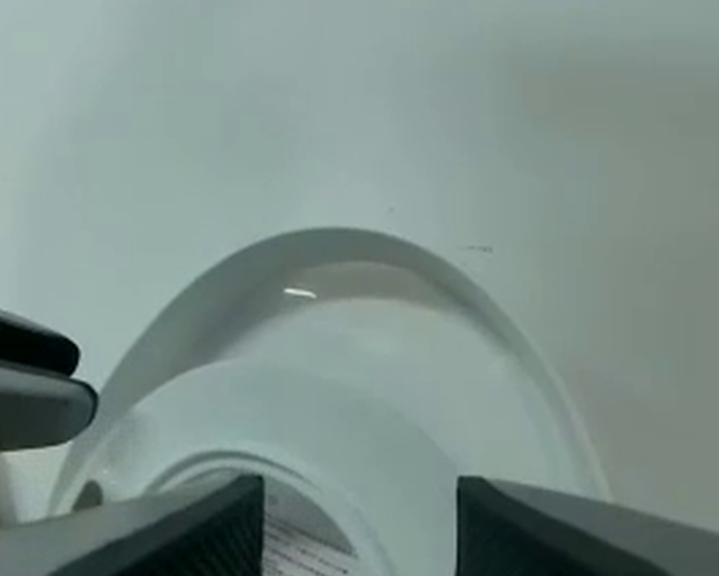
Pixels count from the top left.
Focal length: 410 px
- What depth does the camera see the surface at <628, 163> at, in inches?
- 8.9 inches
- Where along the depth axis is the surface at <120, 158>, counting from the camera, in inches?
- 15.6 inches
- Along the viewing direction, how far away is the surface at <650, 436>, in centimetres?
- 22.4 centimetres
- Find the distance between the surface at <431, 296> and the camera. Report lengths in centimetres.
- 24.2 centimetres
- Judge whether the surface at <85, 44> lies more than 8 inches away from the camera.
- Yep
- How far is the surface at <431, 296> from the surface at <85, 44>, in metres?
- 0.553 metres
